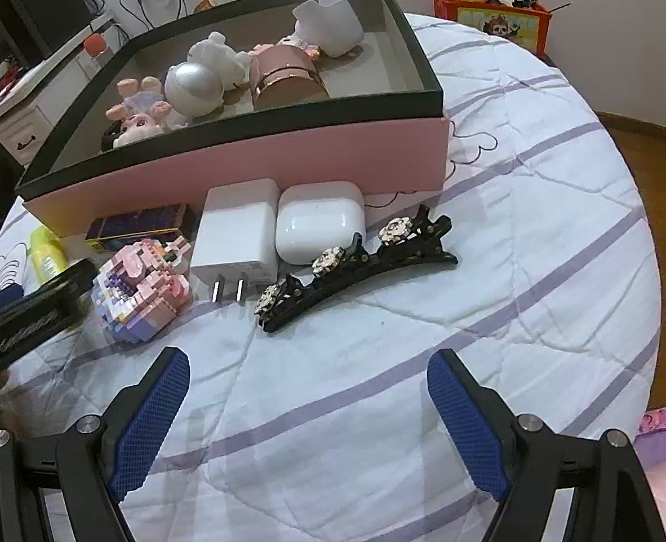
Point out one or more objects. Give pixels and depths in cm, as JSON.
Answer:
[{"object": "black hair clip", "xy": [358, 263], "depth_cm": 14.3}, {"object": "red toy box", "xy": [492, 16], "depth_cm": 68.4}]

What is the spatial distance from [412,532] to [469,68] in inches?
11.60

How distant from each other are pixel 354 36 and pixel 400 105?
0.160m

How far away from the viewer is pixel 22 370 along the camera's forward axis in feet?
0.508

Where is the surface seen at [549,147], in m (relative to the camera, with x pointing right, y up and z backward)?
(0.137, 0.075, -0.177)

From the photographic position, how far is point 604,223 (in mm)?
147

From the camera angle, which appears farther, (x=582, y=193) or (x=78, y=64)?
(x=78, y=64)

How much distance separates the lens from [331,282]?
14.5cm

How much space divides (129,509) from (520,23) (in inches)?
45.75

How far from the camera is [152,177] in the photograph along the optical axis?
0.552 ft

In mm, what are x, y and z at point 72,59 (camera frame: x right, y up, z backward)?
(-838, 694, -737)

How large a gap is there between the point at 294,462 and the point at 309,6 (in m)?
0.294

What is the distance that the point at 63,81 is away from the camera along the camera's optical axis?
0.725 meters

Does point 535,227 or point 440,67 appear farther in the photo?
point 440,67

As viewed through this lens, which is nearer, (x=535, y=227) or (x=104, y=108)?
(x=535, y=227)

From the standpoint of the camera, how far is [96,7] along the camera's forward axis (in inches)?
31.29

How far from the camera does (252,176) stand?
0.562 ft

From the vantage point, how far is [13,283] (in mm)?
188
